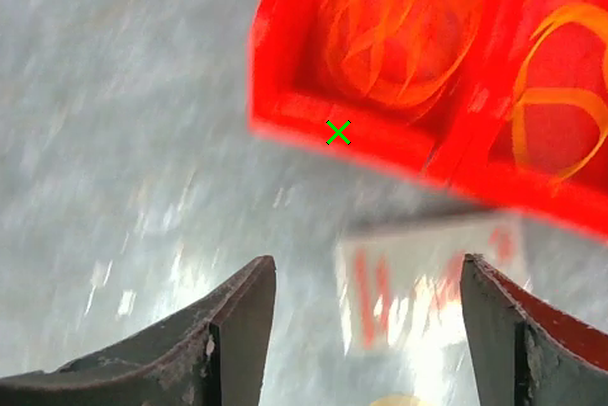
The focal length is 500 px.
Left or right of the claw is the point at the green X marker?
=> My answer: left.
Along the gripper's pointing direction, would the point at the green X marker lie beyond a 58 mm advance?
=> yes
